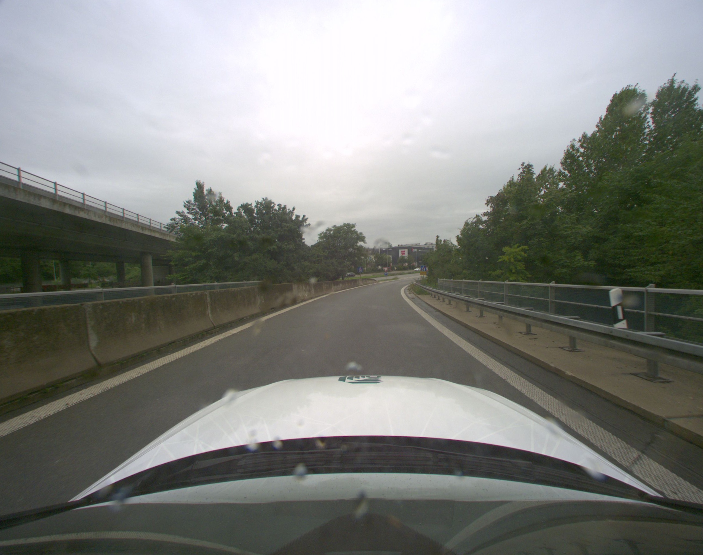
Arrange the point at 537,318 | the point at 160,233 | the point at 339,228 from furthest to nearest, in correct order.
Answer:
the point at 339,228 > the point at 160,233 > the point at 537,318

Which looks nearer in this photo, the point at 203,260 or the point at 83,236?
the point at 203,260

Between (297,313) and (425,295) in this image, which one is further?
(425,295)

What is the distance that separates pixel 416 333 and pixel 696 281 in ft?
34.6

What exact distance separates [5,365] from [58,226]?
26.1 meters

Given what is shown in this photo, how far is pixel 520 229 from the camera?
1347cm

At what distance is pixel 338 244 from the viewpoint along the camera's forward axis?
137ft

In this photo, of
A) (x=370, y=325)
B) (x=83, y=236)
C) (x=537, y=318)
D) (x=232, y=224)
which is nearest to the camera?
(x=537, y=318)

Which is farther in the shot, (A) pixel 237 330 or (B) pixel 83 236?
(B) pixel 83 236

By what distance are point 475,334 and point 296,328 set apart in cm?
491

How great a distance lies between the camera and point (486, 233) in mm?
15848

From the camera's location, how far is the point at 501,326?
702cm

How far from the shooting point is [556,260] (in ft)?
43.6

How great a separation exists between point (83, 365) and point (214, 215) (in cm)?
1369

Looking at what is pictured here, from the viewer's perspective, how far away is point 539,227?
14976 millimetres

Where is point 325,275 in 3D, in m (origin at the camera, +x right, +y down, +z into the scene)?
(-3.80, -0.07, 32.18)

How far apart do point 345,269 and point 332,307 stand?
2231 centimetres

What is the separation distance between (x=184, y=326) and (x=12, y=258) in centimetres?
5791

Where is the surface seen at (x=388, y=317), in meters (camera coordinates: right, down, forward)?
(1.16, 1.48, 9.43)

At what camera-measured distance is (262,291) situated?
10.5 meters

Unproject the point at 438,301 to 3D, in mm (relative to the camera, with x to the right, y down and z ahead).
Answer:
(4359, 1322, 13915)

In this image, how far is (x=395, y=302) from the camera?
47.8 feet

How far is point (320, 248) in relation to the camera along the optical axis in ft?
117
